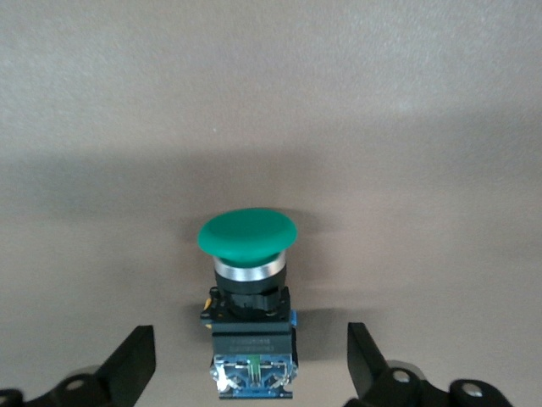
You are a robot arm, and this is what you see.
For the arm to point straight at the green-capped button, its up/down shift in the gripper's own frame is two inches up.
